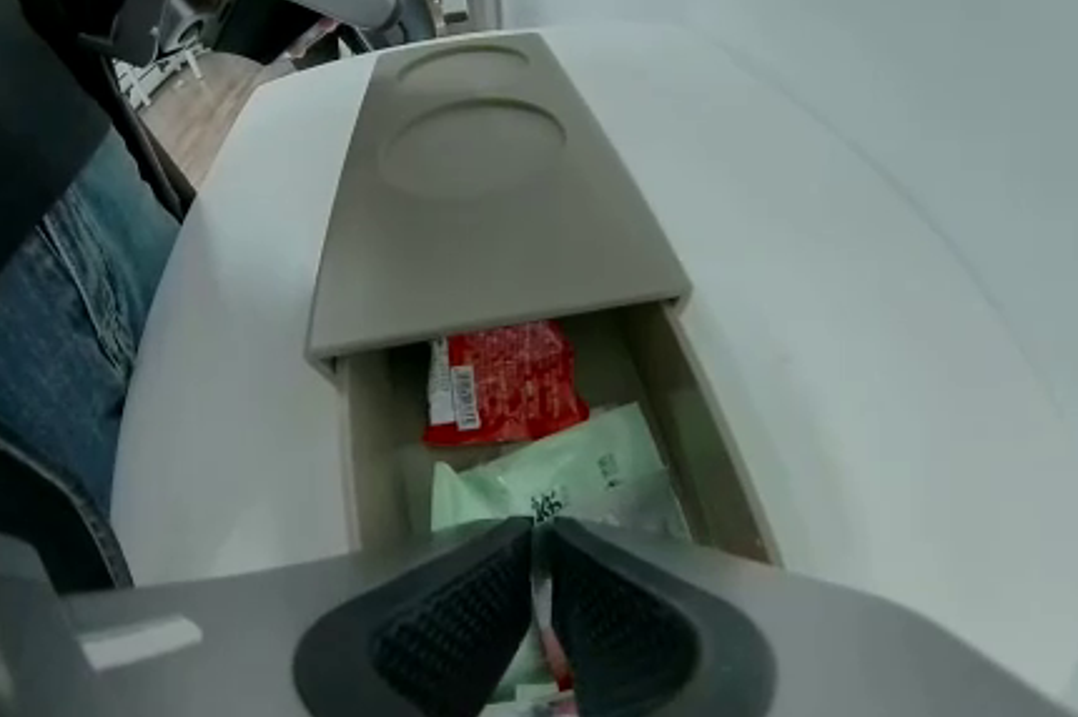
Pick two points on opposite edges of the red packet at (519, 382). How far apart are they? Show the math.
Physical size: about 5.5 cm
Endpoints: (430, 398), (571, 374)
Apparent size = sqrt((571 - 430)^2 + (398 - 374)^2) = 143 px
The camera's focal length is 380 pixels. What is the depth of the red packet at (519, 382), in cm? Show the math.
Depth = focal length * physical size / apparent size = 380 * 5.5 / 143 = 14.6 cm
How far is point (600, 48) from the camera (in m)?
0.38
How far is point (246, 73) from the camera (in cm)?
245.1
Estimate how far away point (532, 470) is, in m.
0.13
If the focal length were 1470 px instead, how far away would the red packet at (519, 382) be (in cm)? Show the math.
Depth = focal length * physical size / apparent size = 1470 * 5.5 / 143 = 56.5 cm
